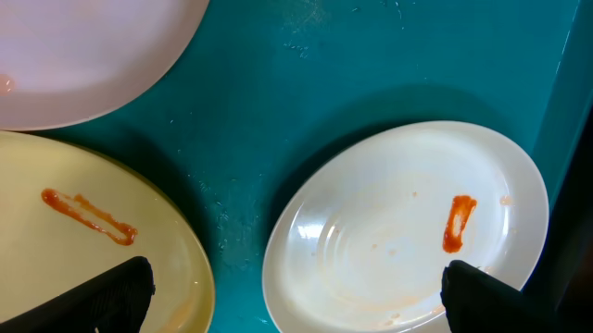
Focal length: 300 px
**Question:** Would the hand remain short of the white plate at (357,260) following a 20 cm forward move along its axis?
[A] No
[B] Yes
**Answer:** A

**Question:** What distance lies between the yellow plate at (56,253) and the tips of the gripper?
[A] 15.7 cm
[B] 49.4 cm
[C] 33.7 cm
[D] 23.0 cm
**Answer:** A

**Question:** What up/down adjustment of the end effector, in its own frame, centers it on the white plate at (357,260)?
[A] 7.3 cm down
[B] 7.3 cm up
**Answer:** A

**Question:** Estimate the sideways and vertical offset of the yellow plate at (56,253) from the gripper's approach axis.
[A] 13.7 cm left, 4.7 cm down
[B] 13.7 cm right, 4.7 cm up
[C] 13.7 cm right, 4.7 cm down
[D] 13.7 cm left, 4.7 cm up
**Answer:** A

